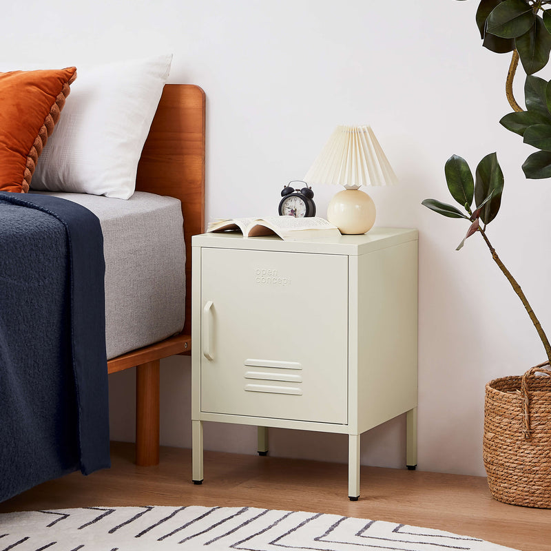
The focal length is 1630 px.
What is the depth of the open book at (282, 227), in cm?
380.5
